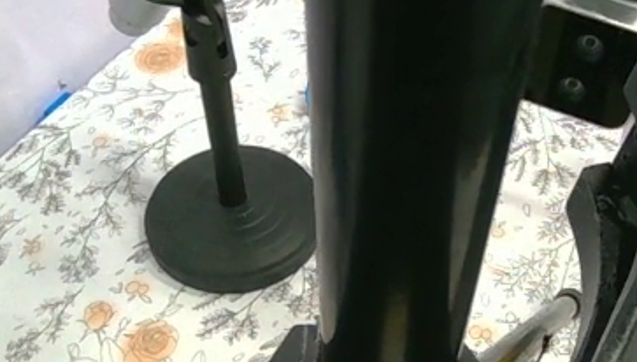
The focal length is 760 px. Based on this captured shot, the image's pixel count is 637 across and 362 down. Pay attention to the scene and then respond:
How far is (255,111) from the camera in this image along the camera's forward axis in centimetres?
56.7

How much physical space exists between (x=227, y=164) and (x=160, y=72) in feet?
0.59

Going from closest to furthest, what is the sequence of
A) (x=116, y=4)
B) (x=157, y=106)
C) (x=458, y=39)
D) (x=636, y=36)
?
1. (x=458, y=39)
2. (x=636, y=36)
3. (x=116, y=4)
4. (x=157, y=106)

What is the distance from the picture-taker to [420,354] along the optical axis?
0.290 ft

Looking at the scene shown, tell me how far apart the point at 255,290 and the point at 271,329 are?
0.03m

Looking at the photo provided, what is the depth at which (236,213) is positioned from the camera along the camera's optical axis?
18.70 inches

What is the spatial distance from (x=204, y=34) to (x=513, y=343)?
0.758ft

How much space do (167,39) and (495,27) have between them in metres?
0.59

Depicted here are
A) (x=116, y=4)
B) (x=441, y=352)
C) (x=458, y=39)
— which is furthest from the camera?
(x=116, y=4)

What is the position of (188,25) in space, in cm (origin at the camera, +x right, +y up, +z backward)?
(-5.9, 7.2, -36.7)

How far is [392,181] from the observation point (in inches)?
2.81

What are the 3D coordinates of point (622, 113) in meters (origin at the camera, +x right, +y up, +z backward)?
(0.092, 0.020, -0.222)

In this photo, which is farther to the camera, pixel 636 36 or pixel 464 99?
pixel 636 36

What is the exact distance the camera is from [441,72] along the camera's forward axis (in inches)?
2.47

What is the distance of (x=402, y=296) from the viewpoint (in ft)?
0.27

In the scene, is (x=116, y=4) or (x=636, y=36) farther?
(x=116, y=4)

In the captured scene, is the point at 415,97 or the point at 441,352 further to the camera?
the point at 441,352

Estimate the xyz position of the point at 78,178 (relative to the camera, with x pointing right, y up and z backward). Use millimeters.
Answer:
(-160, 1, -527)

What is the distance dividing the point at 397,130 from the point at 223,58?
0.32 metres

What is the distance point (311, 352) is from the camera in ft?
0.40

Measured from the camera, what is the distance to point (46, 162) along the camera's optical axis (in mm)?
536

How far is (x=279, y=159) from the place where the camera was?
51.4 centimetres
